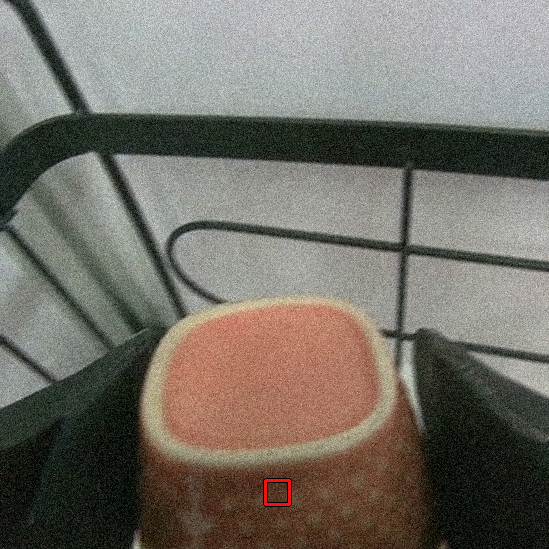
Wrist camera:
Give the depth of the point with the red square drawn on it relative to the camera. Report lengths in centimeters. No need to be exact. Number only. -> 8
